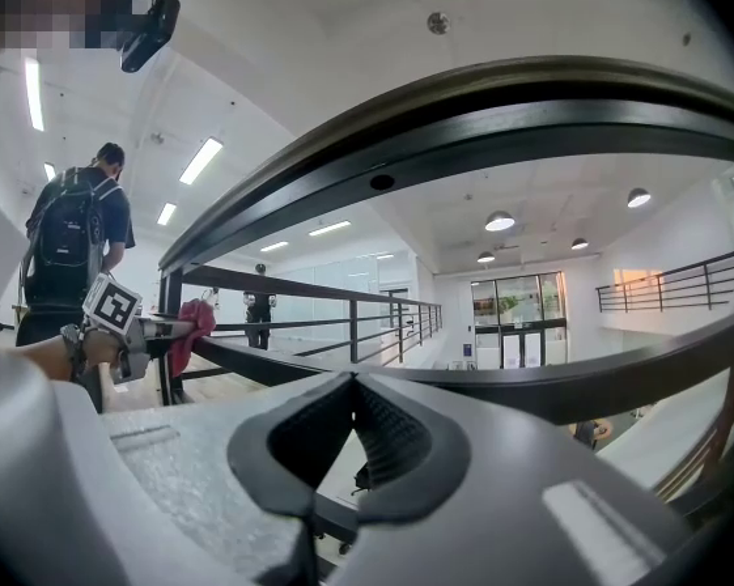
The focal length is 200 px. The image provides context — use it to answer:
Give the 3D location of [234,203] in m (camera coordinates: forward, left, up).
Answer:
(0.212, 0.172, 0.116)

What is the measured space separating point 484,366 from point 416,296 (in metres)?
4.059

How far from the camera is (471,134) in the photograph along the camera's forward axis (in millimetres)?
102

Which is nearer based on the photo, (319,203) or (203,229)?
(319,203)

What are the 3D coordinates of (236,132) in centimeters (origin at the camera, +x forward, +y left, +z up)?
(196.5, 184.8, 226.9)

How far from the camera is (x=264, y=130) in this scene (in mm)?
2044

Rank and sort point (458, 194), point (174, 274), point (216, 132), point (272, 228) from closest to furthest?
point (272, 228)
point (174, 274)
point (216, 132)
point (458, 194)

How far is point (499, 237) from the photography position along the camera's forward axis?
469.9 centimetres

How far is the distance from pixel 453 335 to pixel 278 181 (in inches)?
272.84

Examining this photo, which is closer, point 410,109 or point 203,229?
point 410,109

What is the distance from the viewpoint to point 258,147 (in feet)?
7.515

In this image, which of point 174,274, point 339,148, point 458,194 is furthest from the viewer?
point 458,194

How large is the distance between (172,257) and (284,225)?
43.0 cm

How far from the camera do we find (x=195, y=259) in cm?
32.4

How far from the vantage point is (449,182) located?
9.789 ft

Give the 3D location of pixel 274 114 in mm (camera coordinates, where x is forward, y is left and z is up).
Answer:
(922, 596, 1162)

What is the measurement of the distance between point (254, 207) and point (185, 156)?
406.2 cm

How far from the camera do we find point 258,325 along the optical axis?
0.844m

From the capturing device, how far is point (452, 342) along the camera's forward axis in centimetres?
626.1

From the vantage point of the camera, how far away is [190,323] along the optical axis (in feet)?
0.941

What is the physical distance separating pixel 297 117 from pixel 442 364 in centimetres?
703.5

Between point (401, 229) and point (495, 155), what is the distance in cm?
302.7

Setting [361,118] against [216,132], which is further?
[216,132]
